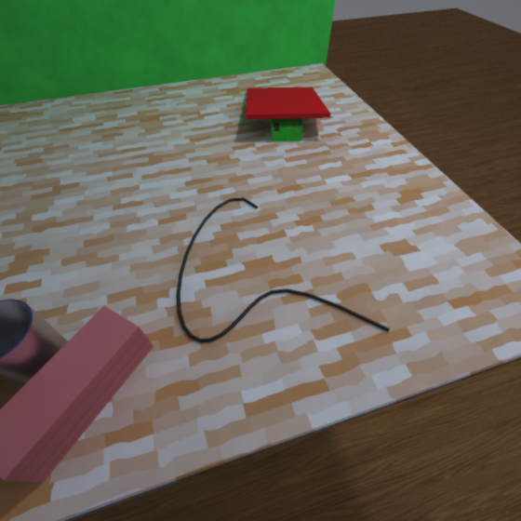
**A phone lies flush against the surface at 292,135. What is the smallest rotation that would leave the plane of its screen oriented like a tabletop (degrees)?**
90

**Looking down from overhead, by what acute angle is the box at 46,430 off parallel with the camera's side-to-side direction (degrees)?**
60

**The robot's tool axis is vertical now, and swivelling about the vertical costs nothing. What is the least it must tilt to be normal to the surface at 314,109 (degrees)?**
10

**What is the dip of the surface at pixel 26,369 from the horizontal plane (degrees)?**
87

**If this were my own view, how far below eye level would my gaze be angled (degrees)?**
52

